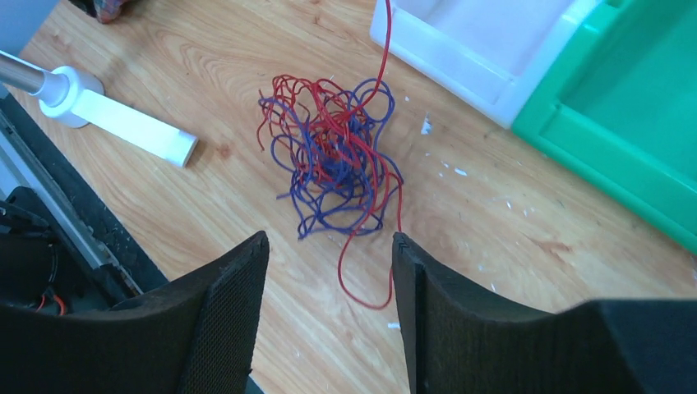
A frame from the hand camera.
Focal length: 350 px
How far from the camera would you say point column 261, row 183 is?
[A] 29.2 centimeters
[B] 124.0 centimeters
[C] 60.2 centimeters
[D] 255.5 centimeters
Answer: A
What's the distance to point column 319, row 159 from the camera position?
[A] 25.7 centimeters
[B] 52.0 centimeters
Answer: A
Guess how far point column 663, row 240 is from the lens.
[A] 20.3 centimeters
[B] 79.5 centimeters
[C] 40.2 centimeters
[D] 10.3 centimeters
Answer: A
